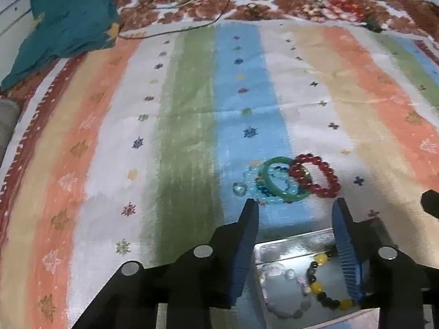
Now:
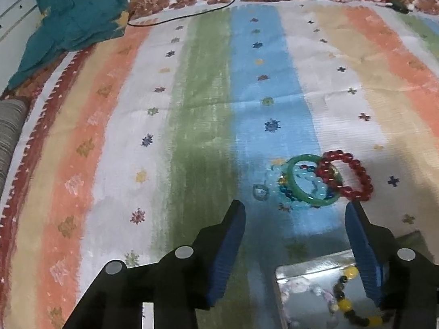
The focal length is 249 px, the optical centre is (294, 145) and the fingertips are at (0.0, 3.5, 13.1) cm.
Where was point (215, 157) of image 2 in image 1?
[199, 159]
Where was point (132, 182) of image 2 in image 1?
[123, 179]
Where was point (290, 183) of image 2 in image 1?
[266, 181]
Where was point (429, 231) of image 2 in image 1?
[393, 224]
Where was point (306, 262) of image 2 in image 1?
[280, 249]
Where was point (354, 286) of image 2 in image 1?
[325, 271]
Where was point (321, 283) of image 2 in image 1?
[294, 268]
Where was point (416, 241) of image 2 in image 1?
[381, 233]
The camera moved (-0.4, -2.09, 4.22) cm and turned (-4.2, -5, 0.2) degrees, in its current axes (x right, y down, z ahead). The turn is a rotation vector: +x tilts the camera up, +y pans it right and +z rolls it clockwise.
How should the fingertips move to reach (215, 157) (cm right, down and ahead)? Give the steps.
In image 1: (199, 159)
Lens distortion: small
Without the rotation = (199, 159) rotated by (4.2, 5, -0.2) degrees = (223, 141)
Shift in y = 141 − 157 = -16 px
Pixels from centre = 141 − 145 = -4 px
Depth = (focal length × move down − pixels from centre × move ahead) ÷ shift = (249 × (-2.09) − (-4) × 4.22) ÷ (-16) = (-520.41 − (-16.88)) ÷ (-16) = -503.53 ÷ (-16) = 31.5 cm
Right of the camera ≈ -10.4 cm
Down from the camera ≈ 1.5 cm
From the fingertips = (right, down, depth) − fingertips = (-10.4, 1.5, 31.5) − (0.0, 3.5, 13.1) = (-10.4, -2.0, 18.4) cm
Is that point where the fingertips would close? no
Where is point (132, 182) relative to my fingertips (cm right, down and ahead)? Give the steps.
In image 1: (123, 179)
Lens distortion: too large to triangulate
Depth by eye ≈ 27.4 cm
Right of the camera ≈ -21.4 cm
Down from the camera ≈ 4.8 cm
From the fingertips = (right, down, depth) − fingertips = (-21.4, 4.8, 27.4) − (0.0, 3.5, 13.1) = (-21.4, 1.3, 14.3) cm
Is that point where the fingertips would close? no
